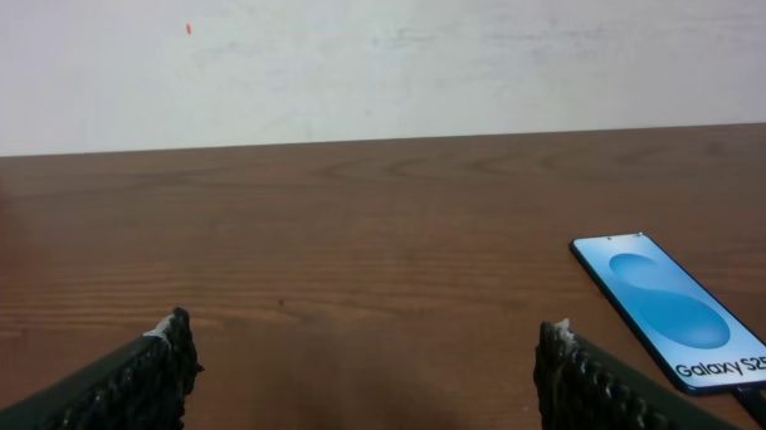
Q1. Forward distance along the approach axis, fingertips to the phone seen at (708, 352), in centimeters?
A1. Approx. 13.0 centimeters.

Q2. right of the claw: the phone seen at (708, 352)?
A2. yes

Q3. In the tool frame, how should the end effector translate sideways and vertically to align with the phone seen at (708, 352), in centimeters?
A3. 22.9 centimeters to the right; 13.7 centimeters down.

